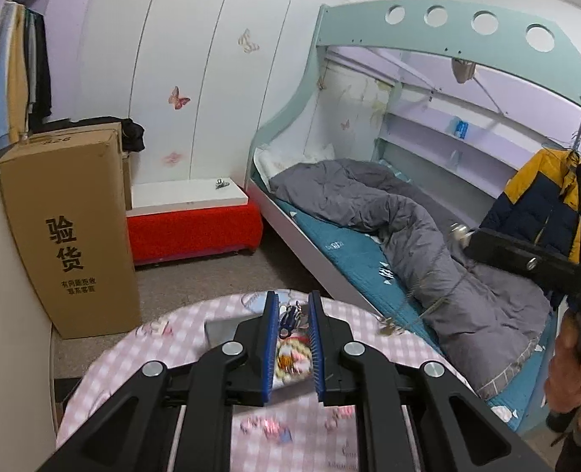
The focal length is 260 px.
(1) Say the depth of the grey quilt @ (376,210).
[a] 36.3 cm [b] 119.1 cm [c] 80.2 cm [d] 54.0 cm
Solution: [b]
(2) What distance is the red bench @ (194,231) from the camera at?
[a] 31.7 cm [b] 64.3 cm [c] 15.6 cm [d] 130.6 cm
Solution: [d]
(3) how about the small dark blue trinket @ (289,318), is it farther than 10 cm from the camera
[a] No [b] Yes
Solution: [b]
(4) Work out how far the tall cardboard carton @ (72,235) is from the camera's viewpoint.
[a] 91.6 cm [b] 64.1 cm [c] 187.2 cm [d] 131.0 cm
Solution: [b]
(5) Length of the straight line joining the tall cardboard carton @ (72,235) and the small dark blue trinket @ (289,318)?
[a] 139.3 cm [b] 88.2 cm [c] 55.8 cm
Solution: [b]
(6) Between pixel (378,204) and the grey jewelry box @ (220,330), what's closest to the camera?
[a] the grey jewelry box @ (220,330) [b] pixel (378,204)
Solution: [a]
